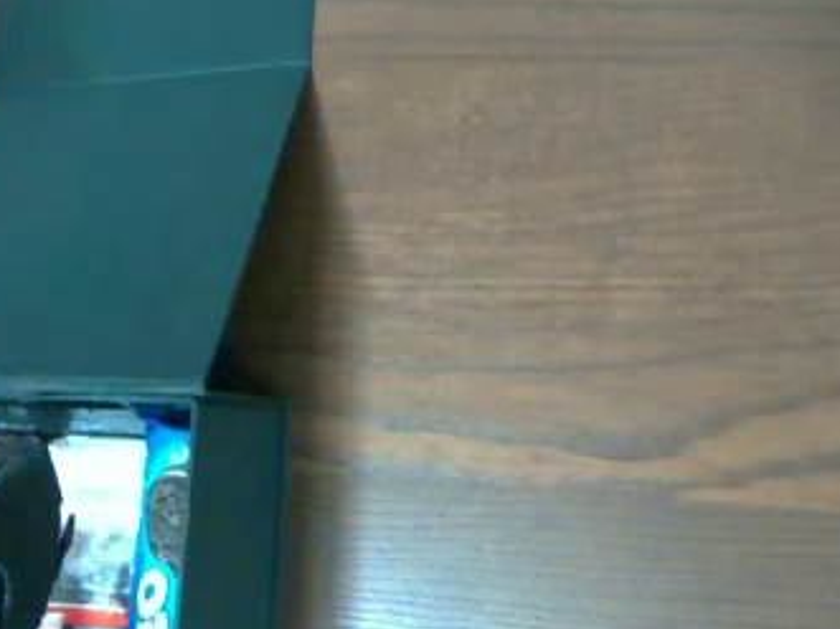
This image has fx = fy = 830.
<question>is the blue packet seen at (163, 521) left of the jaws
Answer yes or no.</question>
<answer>yes</answer>
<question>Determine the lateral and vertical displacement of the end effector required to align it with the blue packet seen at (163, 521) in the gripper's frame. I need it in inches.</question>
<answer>left: 4.5 in, down: 7.2 in</answer>
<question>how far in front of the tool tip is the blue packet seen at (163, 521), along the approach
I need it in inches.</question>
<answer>about 6.8 in</answer>
